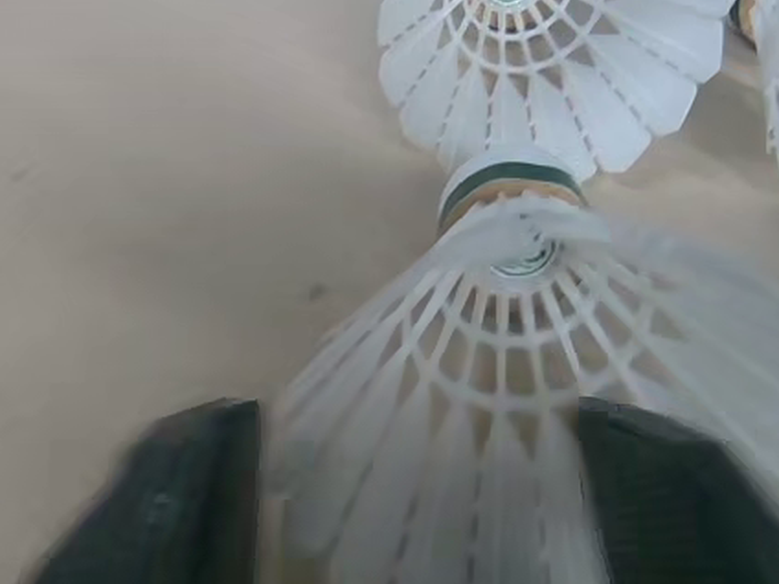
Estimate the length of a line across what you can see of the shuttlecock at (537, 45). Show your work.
True span ≈ 7.0 cm
Edge pixels: (381, 45), (721, 45)
Span in the image = 721 − 381 = 340 px
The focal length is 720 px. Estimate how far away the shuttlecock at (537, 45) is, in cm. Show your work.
Depth = focal length × true span ÷ span in the image = 720 × 7.0 ÷ 340 = 14.8 cm
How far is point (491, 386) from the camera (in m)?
0.11
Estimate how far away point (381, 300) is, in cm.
12.0
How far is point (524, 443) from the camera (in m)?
0.11
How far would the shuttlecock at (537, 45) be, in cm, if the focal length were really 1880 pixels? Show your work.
Depth = focal length × true span ÷ span in the image = 1880 × 7.0 ÷ 340 = 38.7 cm
